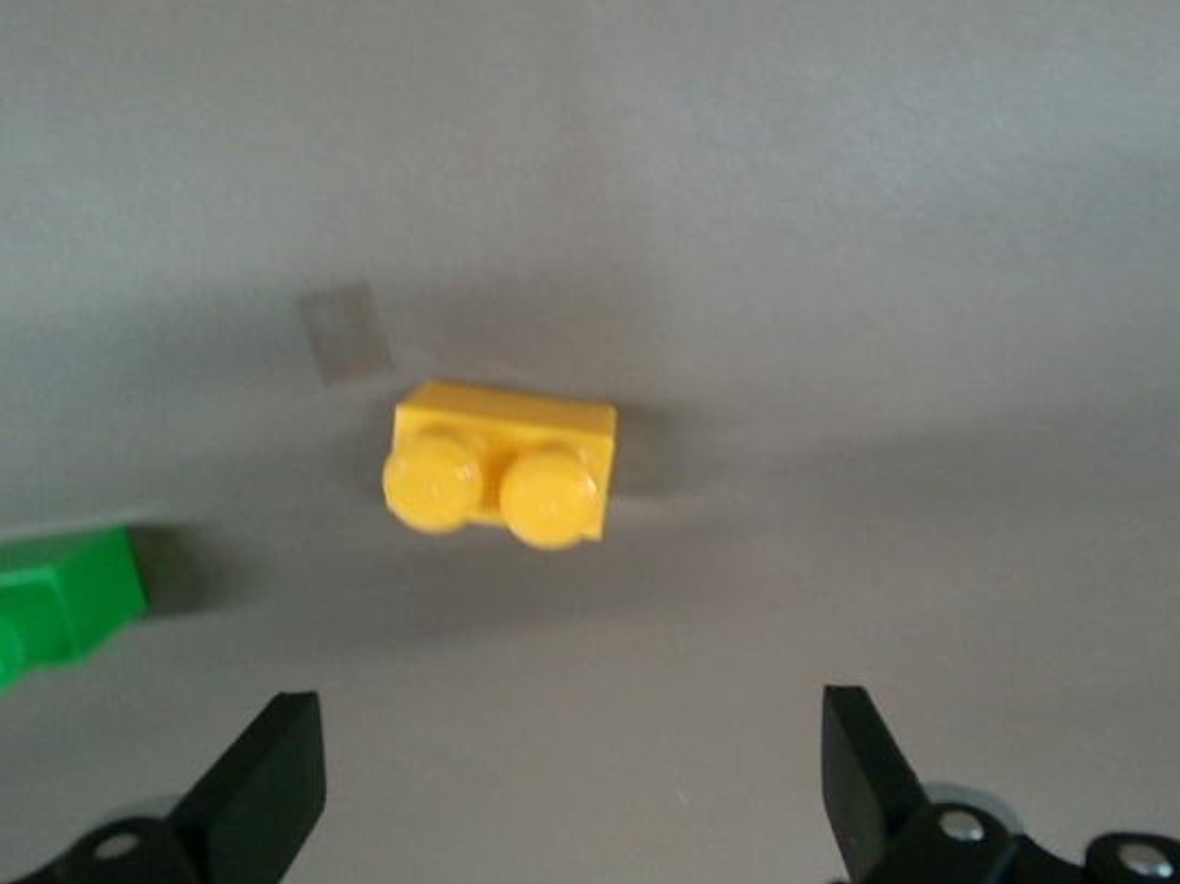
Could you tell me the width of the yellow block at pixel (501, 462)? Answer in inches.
2.4
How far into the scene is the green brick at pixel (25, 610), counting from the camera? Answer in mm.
233
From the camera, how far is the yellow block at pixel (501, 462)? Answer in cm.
24.0
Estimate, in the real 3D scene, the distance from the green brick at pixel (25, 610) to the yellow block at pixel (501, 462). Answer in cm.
13.9
